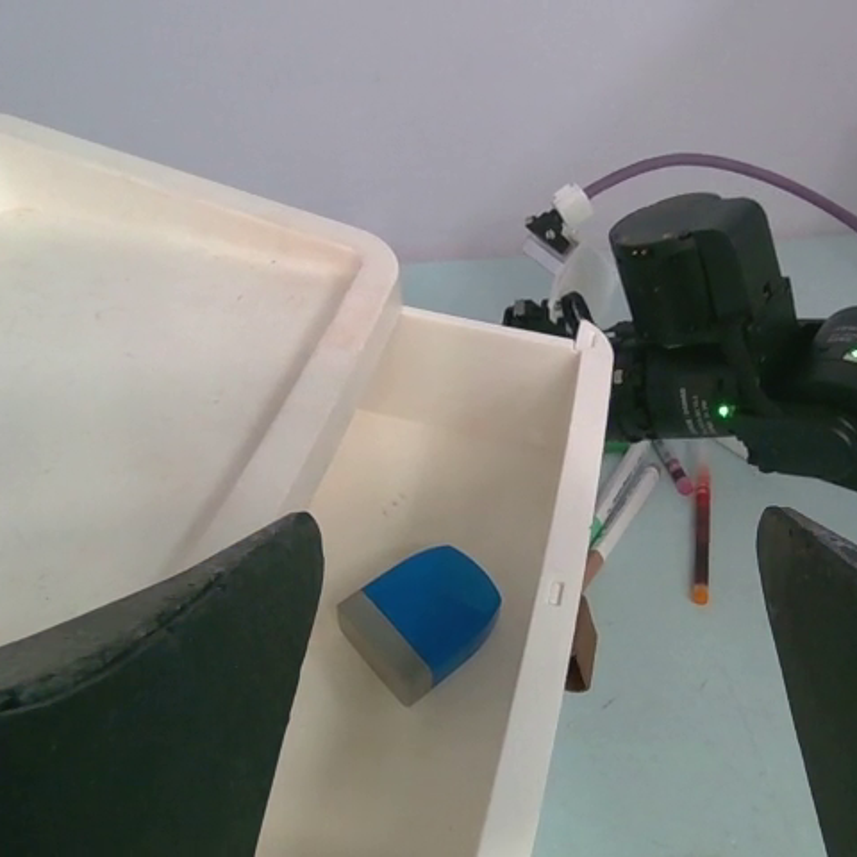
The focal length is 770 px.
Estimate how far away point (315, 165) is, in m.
0.64
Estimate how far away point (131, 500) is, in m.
0.24
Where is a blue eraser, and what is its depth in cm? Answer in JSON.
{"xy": [418, 616], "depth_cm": 28.1}
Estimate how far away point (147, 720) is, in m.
0.09
